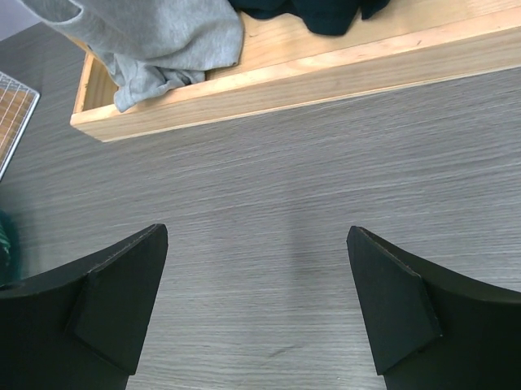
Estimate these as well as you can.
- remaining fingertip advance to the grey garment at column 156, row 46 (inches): 9
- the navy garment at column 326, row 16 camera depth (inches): 13
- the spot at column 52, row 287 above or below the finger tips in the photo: below
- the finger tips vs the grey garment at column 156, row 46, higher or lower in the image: lower
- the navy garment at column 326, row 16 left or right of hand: right
